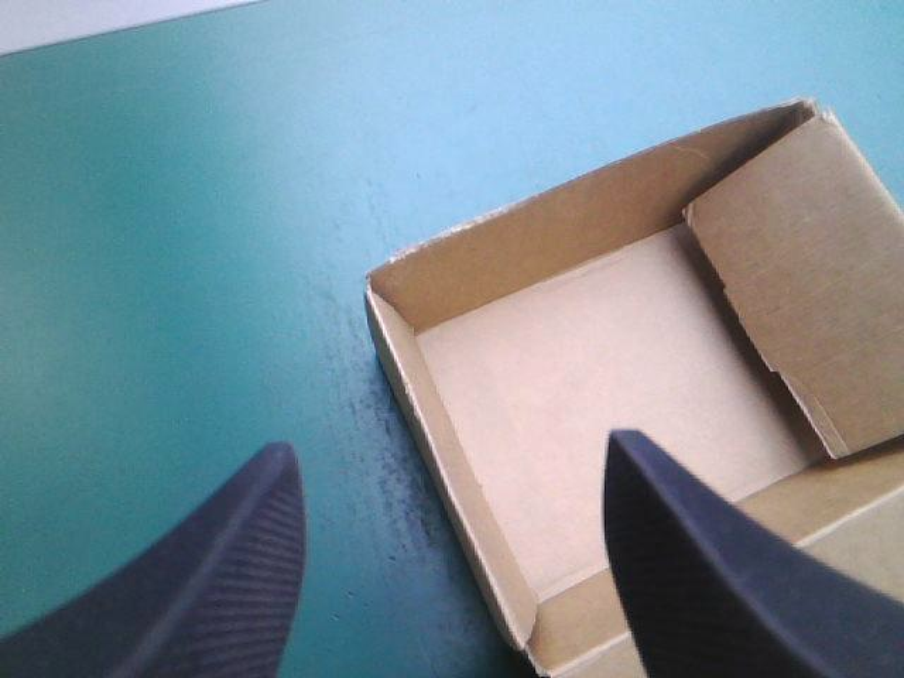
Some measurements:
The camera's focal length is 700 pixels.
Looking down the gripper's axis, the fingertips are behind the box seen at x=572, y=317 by 0.332 metres.
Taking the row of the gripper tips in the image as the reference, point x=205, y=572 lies below it.
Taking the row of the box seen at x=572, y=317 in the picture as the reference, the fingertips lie below it.
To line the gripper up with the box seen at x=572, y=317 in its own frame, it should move 0.086 metres to the right and 0.102 metres down.
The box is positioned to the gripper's right.
